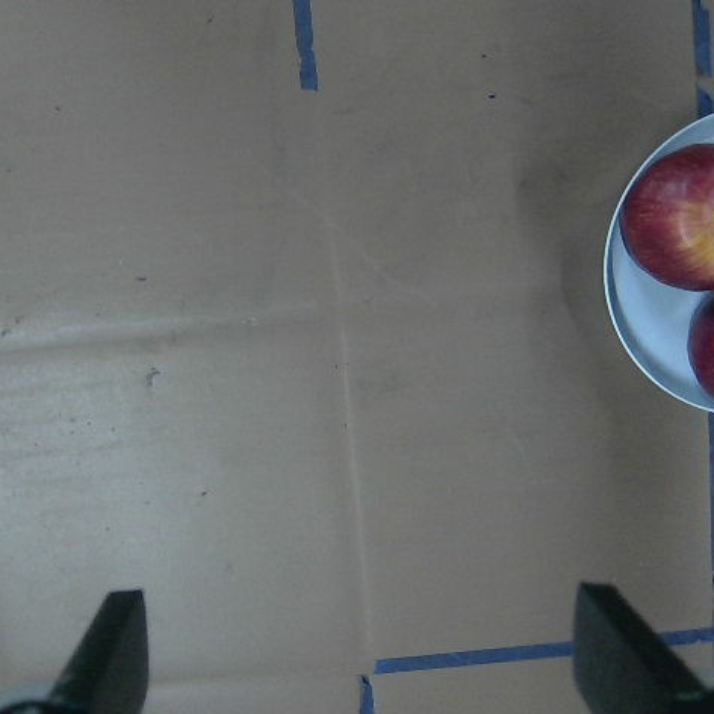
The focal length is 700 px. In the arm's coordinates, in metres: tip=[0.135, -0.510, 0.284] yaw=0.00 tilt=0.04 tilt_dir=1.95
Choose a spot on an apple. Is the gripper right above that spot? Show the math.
Apple: at (702, 215)
Going straight down, the gripper lands at: (331, 417)
Error right in the image ≈ 0.190 m
Error up in the image ≈ 0.113 m
Image right, in the arm's axes = (cos(yaw), sin(yaw)) = (cos(0.00), sin(0.00)) = (1.000, 0.000)
Image up, in the arm's axes = (-sin(yaw), cos(yaw)) = (0.000, 1.000)
Move = error right × image right + error up × image up = 0.190 × (1.000, 0.000) + 0.113 × (0.000, 1.000) = (0.190, 0.113) m
Target = tip + move = (0.135, -0.510) + (0.190, 0.113) = (0.325, -0.397) m
Length of the move = √(0.190² + 0.113²) = 0.221 m
Lined up (within 0.02 m)? 0.221 ≥ 0.02, so no
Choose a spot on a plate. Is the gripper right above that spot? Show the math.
Plate: at (652, 312)
Going straight down, the gripper lands at: (331, 417)
Error right in the image ≈ 0.195 m
Error up in the image ≈ 0.063 m
Image right, in the arm's axes = (cos(yaw), sin(yaw)) = (cos(0.00), sin(0.00)) = (1.000, 0.000)
Image up, in the arm's axes = (-sin(yaw), cos(yaw)) = (0.000, 1.000)
Move = error right × image right + error up × image up = 0.195 × (1.000, 0.000) + 0.063 × (0.000, 1.000) = (0.195, 0.063) m
Target = tip + move = (0.135, -0.510) + (0.195, 0.063) = (0.330, -0.447) m
Length of the move = √(0.195² + 0.063²) = 0.205 m
Lined up (within 0.02 m)? 0.205 ≥ 0.02, so no
